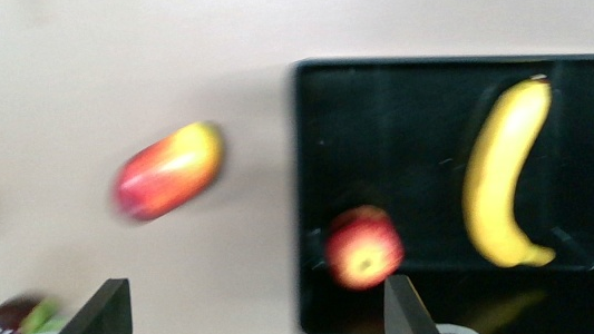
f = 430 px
How much must you move, and which ways, to put your fingers on the dark mangosteen at (x=23, y=321)?
1. right 271 mm; down 173 mm; forward 277 mm 2. right 271 mm; up 173 mm; forward 277 mm 3. left 271 mm; up 173 mm; forward 277 mm 4. left 271 mm; down 173 mm; forward 277 mm
Answer: 4.
Checking alignment with the apple at (x=364, y=246): does the arm go left or right?
1. right 2. left
Answer: 1.
How far does the camera sit from the apple at (x=364, y=246)?
1. 592 mm 2. 395 mm 3. 888 mm 4. 1331 mm
Answer: 2.
